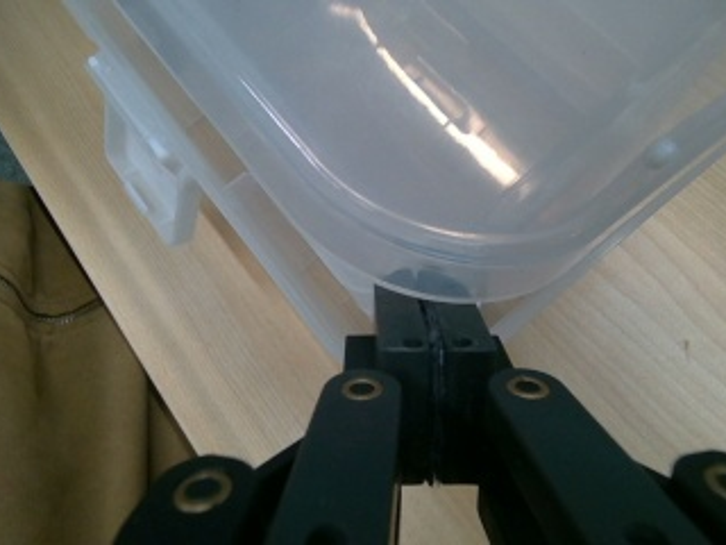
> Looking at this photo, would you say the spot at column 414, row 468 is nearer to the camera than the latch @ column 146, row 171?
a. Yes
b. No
a. Yes
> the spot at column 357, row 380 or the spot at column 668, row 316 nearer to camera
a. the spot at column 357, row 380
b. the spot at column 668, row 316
a. the spot at column 357, row 380
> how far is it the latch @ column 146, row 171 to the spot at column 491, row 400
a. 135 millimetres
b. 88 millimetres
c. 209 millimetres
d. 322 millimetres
c. 209 millimetres
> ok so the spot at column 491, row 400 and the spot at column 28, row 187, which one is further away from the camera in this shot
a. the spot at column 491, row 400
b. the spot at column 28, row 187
b. the spot at column 28, row 187
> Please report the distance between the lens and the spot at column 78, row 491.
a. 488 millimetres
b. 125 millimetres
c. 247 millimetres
c. 247 millimetres
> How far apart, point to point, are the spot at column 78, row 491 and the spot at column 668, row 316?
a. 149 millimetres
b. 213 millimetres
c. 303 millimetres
c. 303 millimetres
